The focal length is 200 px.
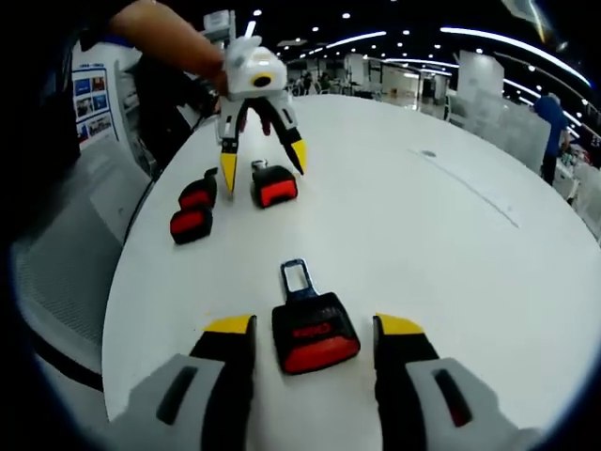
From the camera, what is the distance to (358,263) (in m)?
0.173

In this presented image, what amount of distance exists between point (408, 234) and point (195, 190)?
0.266m

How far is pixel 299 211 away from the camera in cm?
23.3

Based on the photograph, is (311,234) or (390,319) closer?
(390,319)

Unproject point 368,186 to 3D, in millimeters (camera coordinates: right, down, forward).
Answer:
(86, -63, 265)

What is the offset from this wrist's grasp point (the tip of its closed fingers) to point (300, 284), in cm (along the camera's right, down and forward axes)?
(-1.0, -1.7, 3.7)

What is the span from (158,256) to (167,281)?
0.051 meters

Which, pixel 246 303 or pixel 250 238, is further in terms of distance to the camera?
pixel 250 238

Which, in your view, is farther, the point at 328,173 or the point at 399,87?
the point at 399,87

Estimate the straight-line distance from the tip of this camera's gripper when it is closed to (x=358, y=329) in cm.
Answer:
3.5

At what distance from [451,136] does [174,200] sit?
31.69 inches

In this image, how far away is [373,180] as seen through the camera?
0.277 meters

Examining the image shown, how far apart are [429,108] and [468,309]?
600.0cm

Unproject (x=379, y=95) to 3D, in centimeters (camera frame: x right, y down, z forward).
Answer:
(209.7, -392.8, 449.5)

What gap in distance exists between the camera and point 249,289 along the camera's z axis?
0.161 metres

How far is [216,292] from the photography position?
6.25 inches

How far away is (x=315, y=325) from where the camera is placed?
0.333 ft

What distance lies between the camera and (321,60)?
4.327 metres

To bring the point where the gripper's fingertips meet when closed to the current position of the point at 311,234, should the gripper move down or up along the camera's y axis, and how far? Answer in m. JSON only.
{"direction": "up", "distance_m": 0.058}

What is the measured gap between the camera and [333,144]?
1.315 ft

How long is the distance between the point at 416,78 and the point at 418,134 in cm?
623.7

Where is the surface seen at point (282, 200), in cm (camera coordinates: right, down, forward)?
(-3.1, -3.7, 24.1)

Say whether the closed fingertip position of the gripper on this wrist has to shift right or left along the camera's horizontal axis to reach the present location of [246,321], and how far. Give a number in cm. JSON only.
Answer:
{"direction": "left", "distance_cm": 3.8}

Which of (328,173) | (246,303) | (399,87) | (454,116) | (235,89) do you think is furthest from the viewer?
(399,87)

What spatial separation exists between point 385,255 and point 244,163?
312mm

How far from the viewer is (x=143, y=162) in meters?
1.605

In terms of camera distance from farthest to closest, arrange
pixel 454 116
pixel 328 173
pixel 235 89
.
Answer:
pixel 454 116, pixel 328 173, pixel 235 89
